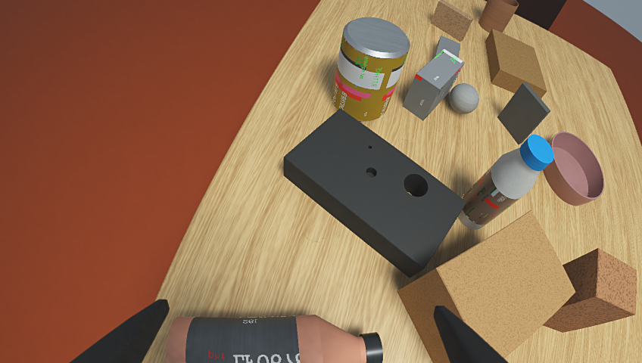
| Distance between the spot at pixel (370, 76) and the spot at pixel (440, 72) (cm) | 10.9 |
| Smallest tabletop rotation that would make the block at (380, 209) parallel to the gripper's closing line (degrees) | 40 |
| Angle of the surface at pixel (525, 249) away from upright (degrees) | 90 |
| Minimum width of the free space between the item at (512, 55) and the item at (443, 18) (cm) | 4.8 |
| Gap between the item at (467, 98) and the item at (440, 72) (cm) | 0.4 |
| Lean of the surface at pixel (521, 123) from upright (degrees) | 0 |
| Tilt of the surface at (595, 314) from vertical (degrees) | 0 |
